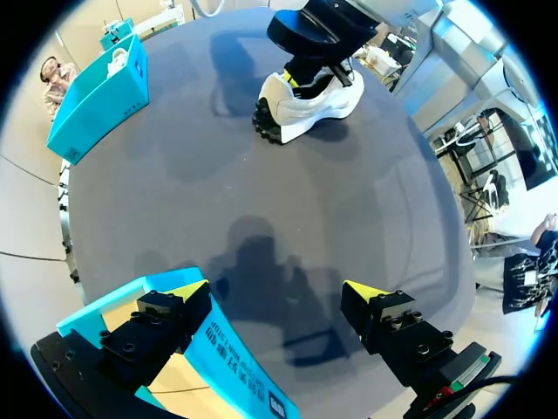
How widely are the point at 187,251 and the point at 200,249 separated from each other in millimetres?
24

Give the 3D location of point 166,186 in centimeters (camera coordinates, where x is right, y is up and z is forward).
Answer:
(-19.5, 4.8, 28.2)

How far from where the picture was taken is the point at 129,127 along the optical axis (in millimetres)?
299

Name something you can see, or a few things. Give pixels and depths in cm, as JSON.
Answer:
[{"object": "bare table", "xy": [288, 201], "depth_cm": 29.6}, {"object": "shoebox", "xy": [219, 350], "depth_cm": 16.4}, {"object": "shoe", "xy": [309, 99], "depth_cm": 24.2}]

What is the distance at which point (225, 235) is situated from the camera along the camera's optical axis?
27.6 cm

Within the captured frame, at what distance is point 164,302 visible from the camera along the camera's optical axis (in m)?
0.06

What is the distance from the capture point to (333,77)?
234mm

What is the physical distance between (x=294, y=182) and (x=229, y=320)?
0.25 metres

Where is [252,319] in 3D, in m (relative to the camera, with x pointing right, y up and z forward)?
(-0.039, -0.166, 0.254)

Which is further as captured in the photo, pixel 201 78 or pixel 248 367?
pixel 201 78

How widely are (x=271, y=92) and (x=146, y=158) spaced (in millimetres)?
268

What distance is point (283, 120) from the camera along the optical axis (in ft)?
0.87

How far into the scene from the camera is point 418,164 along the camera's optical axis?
0.35m

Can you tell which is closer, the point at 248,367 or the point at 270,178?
the point at 248,367

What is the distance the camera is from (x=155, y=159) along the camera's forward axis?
29.0cm

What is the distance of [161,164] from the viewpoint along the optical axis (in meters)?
0.29

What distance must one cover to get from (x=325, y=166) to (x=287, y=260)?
17.6 cm

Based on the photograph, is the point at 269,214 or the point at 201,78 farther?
the point at 201,78
